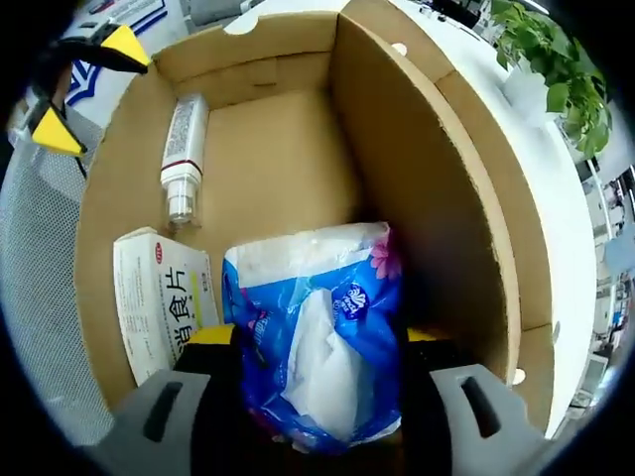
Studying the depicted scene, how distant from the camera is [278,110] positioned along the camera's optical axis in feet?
0.533

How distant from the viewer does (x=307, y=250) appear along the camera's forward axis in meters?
0.096

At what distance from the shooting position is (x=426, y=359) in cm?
6.4

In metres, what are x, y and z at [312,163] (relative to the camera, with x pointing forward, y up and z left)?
(0.149, 0.053, 0.005)

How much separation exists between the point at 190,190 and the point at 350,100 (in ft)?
0.431

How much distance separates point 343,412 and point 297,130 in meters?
0.191

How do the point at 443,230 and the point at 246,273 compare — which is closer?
the point at 443,230

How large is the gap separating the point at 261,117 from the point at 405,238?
15.3cm

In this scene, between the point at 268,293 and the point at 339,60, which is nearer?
the point at 268,293

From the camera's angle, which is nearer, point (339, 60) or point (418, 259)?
point (418, 259)

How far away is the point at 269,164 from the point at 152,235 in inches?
3.91

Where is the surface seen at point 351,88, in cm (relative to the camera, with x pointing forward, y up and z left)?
(12.2, 10.4, -2.4)

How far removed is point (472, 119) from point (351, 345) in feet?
0.780

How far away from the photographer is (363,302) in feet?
0.299

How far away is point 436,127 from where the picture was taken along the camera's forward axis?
0.208 ft

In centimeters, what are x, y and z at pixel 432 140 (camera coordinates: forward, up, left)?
(6.8, 3.7, -4.5)

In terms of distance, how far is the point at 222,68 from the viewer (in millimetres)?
119

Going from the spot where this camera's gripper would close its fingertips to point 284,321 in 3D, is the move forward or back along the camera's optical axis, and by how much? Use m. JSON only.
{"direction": "back", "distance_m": 0.042}

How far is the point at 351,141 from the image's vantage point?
148 mm

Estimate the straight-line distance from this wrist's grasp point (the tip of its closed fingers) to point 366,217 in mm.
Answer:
72

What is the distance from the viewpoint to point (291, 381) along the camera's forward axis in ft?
0.246

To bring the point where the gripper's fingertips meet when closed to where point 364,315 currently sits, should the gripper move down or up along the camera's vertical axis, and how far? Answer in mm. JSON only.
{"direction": "up", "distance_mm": 18}

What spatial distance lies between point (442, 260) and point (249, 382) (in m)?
0.103

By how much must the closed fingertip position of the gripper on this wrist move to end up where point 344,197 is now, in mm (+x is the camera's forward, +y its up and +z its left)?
(16, 81, -7)

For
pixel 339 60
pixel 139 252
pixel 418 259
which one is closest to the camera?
pixel 139 252

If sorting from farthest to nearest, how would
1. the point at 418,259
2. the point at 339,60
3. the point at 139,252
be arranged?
the point at 339,60, the point at 418,259, the point at 139,252

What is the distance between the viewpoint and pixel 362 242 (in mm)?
100
